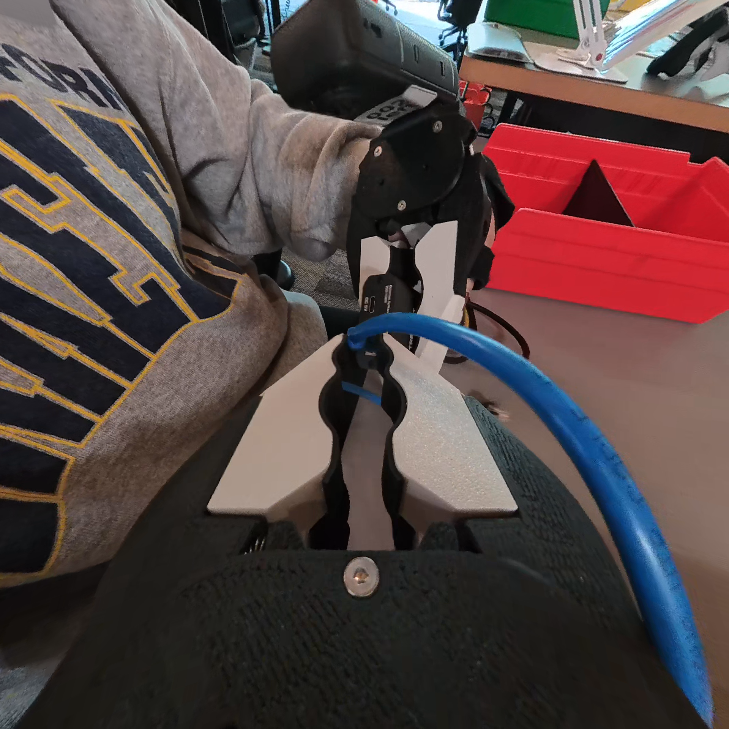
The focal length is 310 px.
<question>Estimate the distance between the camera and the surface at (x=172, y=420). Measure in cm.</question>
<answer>21.2 cm</answer>
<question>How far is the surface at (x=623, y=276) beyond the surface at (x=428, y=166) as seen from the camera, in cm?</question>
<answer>13.9 cm</answer>
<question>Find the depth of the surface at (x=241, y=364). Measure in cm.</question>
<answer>25.7 cm</answer>
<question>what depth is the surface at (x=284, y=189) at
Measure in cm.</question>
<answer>28.8 cm</answer>
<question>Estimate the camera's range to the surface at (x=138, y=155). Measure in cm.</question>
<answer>19.9 cm</answer>
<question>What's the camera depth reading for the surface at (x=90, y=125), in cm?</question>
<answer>17.1 cm</answer>
